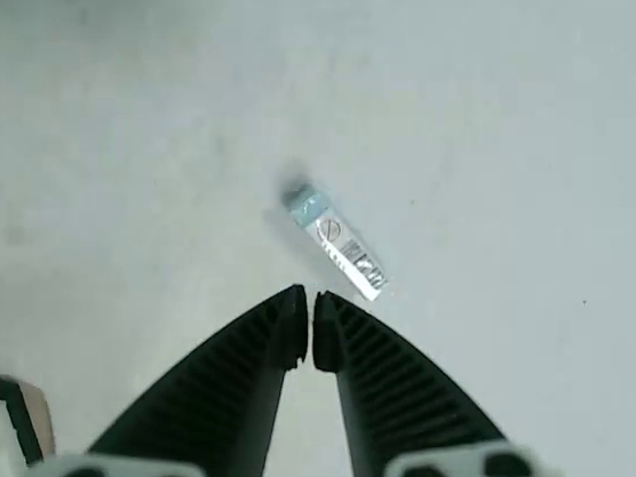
Estimate how far the white table at column 541, row 109 lies from the little labelled stick at column 338, row 247 in the physical scene. (Unit: mm) No need to be exact.

Approximately 117 millimetres

Estimate how far from the lens the white table at column 541, row 109 is. (Unit: mm) No need to be exact.

Approximately 242 millimetres

Check whether the distance from the camera to point column 562, row 138 is below 130 millimetres. Answer yes or no.

No

Measure the straight-line distance from point column 248, row 239 to point column 352, row 238. (Unit: mm) No need to be exact.

Approximately 48 millimetres

So how far away from us is point column 157, row 127 in this picture, in mm? No need to be exact.

Approximately 218 millimetres

How far from the camera would you say the little labelled stick at column 338, row 247 is, in mm? No need to be exact.

Approximately 241 millimetres

